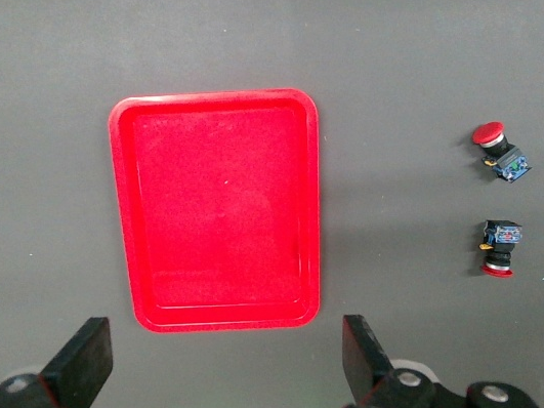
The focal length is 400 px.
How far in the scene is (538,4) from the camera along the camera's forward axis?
1.647 feet

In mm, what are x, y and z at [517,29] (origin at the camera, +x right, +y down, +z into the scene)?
(312, -222, 509)

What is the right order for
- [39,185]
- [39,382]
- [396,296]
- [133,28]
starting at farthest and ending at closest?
1. [396,296]
2. [39,185]
3. [133,28]
4. [39,382]

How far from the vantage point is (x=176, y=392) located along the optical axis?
0.631m

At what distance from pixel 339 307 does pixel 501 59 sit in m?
0.402

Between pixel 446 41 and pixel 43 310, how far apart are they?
0.678 m

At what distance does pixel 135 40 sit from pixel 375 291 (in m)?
0.482

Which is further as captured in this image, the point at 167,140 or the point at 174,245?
the point at 174,245

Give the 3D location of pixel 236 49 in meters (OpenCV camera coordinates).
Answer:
(-0.046, -0.196, 0.497)

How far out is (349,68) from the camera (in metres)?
0.511

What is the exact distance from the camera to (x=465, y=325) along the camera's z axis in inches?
24.53

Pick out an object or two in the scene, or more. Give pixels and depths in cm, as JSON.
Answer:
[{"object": "empty red tray", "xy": [218, 208], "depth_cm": 54.9}]

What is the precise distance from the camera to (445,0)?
0.494 m

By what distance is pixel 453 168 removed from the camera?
55.6 centimetres

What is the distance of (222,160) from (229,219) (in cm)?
8.4

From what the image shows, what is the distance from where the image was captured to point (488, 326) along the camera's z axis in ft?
2.052

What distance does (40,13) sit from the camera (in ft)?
1.550

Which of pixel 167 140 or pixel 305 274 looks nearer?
pixel 167 140
